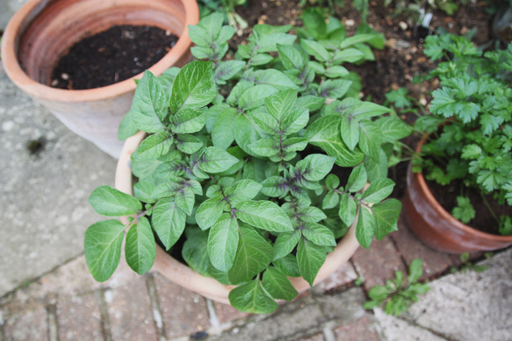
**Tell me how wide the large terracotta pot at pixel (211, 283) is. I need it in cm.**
~36.6 centimetres

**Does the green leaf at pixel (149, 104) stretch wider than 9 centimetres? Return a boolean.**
false

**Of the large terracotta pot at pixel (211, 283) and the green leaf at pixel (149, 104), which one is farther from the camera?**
the large terracotta pot

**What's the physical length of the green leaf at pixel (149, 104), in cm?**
~8.1 centimetres

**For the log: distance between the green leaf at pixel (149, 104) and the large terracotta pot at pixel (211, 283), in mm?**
~310 millimetres

